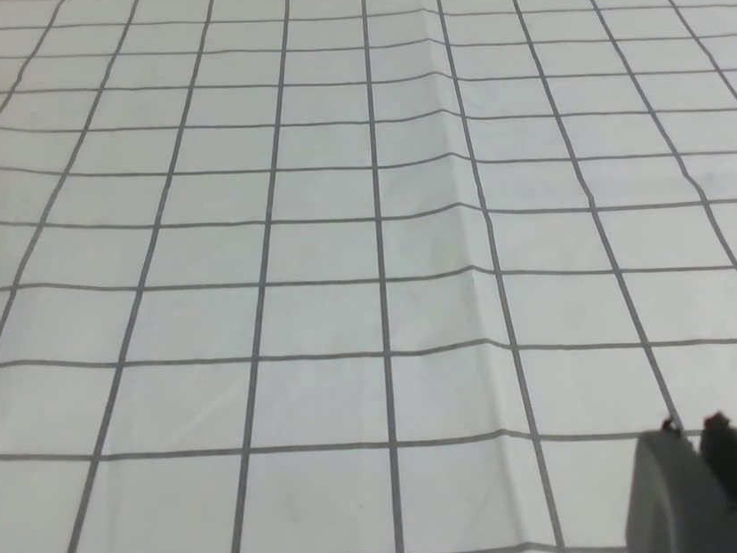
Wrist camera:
Q1. What's the z-distance of the point at (420, 378) from the camera? Roughly is fine.
A1. I'd say 28 centimetres.

Q2. What's the z-distance of the point at (212, 532) from the camera? Roughly is fine.
A2. I'd say 24 centimetres.

Q3. What's the z-distance of the point at (333, 5) from the camera? Roughly is fine.
A3. I'd say 51 centimetres.

Q4. What's the z-distance of the point at (90, 136) from the camera? Roughly is fine.
A4. I'd say 40 centimetres.

Q5. What's the z-distance of the point at (572, 242) from the camera? Roughly is fine.
A5. I'd say 33 centimetres.

Q6. What's the z-distance of the point at (484, 61) from the camera? Roughly is fine.
A6. I'd say 45 centimetres.

Q7. From where this photo was taken, how far away is the point at (513, 28)? Roughly is fine.
A7. It's about 48 centimetres away.

Q8. What is the distance between the point at (513, 28) and the point at (333, 5), measured point to point? Roughly is fine.
A8. Around 11 centimetres.

